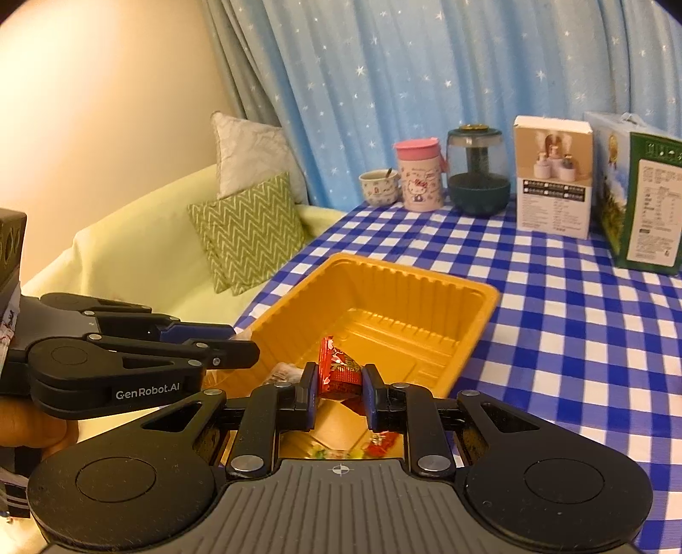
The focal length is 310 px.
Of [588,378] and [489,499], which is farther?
[588,378]

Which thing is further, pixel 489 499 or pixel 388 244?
pixel 388 244

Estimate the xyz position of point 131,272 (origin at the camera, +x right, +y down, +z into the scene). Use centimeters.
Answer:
(-82.7, -8.7, 106.3)

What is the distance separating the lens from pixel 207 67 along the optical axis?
118.2cm

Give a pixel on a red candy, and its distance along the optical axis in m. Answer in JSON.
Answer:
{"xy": [339, 369], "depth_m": 0.136}

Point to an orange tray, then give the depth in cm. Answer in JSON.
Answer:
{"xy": [465, 294], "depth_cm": 30.6}

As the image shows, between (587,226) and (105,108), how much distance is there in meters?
1.67

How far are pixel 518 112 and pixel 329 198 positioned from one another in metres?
0.89

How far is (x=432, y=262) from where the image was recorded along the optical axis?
18.00 inches

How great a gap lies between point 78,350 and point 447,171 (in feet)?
2.10

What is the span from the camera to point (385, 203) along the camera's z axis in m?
0.67

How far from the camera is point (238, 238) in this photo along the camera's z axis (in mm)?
1148

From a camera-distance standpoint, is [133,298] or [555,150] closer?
[555,150]

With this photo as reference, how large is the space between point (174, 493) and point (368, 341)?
0.33 metres

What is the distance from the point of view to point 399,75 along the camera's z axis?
75.9cm

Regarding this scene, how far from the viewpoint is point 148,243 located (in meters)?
1.08

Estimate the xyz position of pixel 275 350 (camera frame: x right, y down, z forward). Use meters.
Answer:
(-0.072, 0.062, 0.346)

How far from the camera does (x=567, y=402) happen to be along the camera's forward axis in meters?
0.23

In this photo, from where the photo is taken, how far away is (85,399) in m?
0.09
